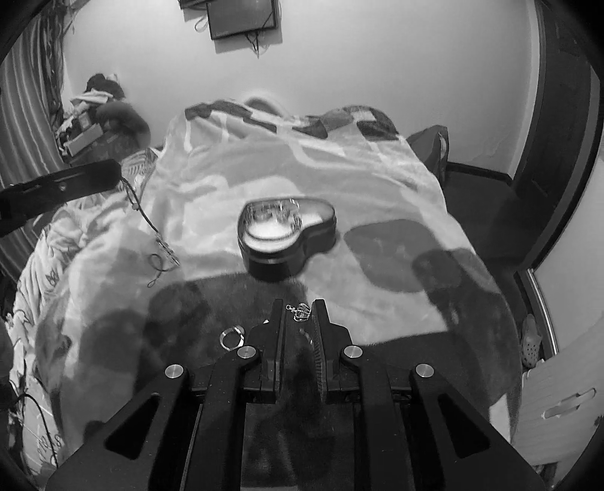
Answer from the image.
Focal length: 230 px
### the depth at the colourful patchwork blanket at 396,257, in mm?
208 millimeters.

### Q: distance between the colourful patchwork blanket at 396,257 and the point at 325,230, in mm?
74 millimeters.

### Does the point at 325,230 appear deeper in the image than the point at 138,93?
No.

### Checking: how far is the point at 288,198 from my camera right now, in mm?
253 millimeters.

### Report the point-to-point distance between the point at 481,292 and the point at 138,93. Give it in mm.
2018 millimeters.

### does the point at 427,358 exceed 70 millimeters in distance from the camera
Yes.

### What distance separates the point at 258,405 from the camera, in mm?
128 millimeters.

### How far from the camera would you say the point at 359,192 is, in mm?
292 millimeters.

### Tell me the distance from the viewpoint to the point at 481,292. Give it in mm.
175 millimeters.

